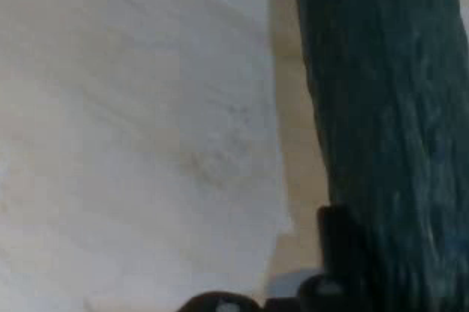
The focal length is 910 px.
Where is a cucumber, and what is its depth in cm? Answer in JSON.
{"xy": [380, 29], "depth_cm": 17.5}
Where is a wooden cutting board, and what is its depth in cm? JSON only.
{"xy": [26, 74], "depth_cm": 27.4}
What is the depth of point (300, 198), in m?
0.26
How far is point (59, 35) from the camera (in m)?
0.28
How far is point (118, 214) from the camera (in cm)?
26.1
